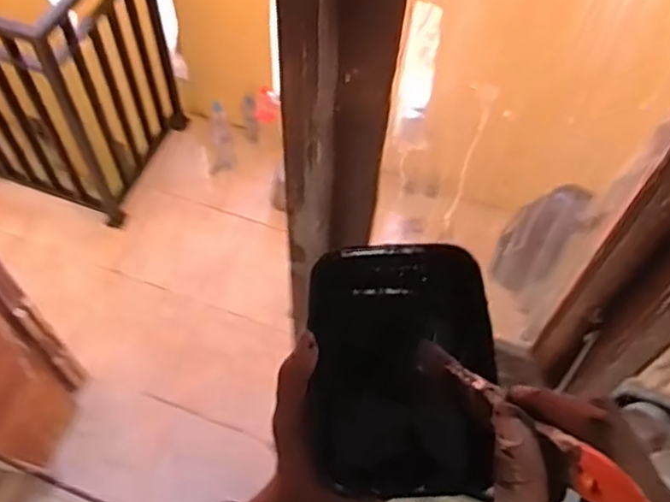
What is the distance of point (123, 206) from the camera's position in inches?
100.07

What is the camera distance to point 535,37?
0.598 metres

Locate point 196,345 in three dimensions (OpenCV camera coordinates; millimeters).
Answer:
(-475, 322, 2269)

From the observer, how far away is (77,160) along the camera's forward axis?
2.380 metres

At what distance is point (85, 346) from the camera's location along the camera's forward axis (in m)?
2.143

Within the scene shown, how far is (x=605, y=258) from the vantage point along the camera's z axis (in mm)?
784

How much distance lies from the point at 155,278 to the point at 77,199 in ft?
1.348

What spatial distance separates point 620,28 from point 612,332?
15.12 inches

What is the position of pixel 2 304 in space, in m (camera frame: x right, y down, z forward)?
(-0.781, 0.127, 1.557)

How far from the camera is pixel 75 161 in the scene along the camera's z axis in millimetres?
2380

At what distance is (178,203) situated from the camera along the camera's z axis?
2617mm

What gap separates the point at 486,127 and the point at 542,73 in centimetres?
8.6

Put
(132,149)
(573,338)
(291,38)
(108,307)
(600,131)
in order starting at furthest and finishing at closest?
(132,149), (108,307), (573,338), (600,131), (291,38)

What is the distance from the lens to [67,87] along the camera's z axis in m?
2.089

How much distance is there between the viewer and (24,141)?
2.433 meters

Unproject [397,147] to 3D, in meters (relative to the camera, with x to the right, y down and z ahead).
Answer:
(0.071, -0.117, 0.766)

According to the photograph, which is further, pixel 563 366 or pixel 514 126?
pixel 563 366

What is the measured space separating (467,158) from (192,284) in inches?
76.53

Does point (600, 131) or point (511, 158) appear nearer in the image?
point (600, 131)

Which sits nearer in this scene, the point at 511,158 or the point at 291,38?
the point at 291,38

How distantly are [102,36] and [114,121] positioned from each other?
328 millimetres

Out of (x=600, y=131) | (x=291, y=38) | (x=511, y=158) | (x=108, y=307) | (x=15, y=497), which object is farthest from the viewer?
(x=108, y=307)

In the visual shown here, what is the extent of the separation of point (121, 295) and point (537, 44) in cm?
199.8
